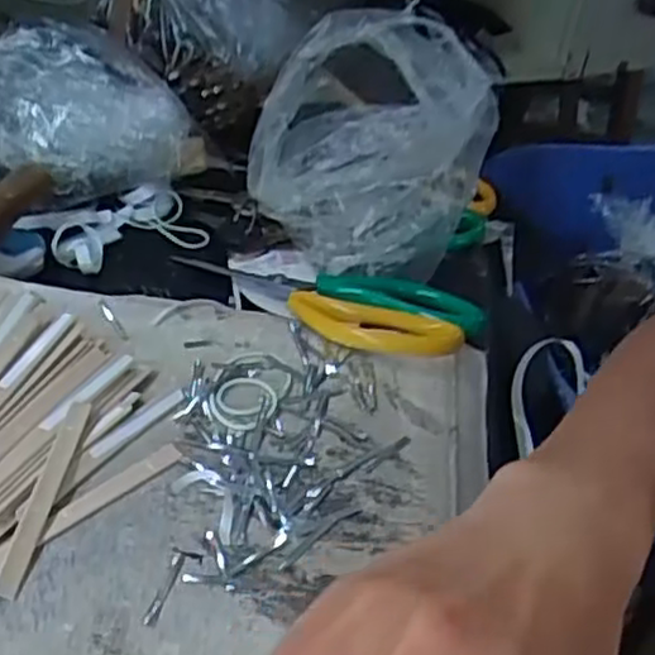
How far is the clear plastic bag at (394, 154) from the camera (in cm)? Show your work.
Edges: (372, 8), (372, 272)
Actual size: about 15.5 cm
Size in pixels = 272 - 8 = 264 px
Focal length: about 860 px
Depth = focal length * actual size / size in pixels = 860 * 15.5 / 264 = 50.5 cm
